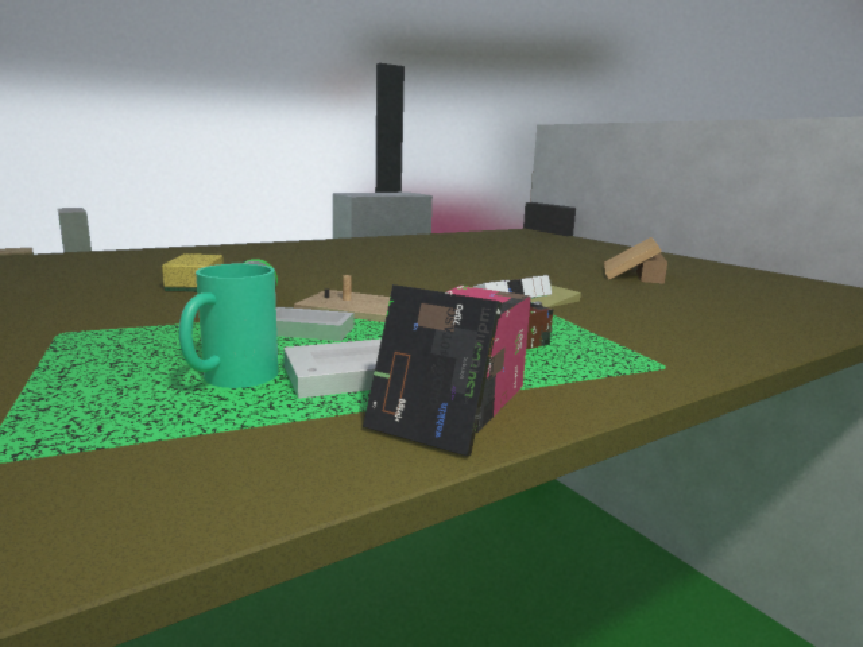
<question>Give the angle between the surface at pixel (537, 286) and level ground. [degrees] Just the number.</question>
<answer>68</answer>
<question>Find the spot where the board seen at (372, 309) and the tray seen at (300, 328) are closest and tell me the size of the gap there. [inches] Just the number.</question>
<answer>1.4</answer>
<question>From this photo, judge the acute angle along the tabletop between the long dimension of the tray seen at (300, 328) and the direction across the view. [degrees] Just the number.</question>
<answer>8</answer>
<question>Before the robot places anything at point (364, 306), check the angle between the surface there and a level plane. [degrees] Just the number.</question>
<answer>2</answer>
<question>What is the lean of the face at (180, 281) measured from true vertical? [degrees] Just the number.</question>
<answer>1</answer>
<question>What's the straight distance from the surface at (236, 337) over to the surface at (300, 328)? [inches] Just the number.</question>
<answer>6.0</answer>
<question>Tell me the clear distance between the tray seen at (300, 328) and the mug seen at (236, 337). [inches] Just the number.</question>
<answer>3.3</answer>
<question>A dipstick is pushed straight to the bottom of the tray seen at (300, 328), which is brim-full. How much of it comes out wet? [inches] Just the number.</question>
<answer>0.4</answer>
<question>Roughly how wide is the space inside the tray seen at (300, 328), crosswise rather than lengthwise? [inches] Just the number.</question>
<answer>1.6</answer>
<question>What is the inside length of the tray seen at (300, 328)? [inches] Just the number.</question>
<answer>3.2</answer>
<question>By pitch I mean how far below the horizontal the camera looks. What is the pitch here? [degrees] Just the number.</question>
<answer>16</answer>
